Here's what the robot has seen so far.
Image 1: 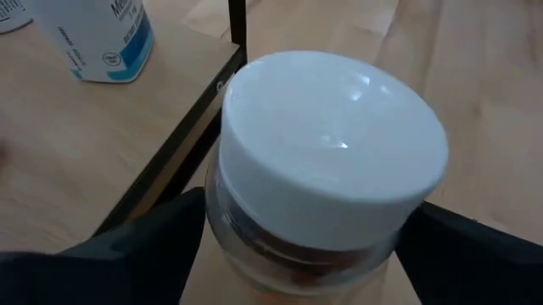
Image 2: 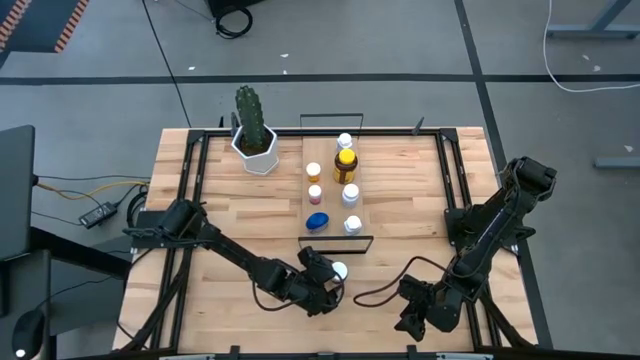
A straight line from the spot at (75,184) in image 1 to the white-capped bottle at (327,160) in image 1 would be 12 centimeters long.
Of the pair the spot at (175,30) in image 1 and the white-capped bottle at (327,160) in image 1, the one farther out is the spot at (175,30) in image 1.
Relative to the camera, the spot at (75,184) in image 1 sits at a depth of 13 centimeters.
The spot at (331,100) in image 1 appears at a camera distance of 7 centimeters.
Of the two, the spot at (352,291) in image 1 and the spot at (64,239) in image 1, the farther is the spot at (352,291) in image 1.
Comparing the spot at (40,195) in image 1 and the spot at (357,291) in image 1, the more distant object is the spot at (357,291) in image 1.
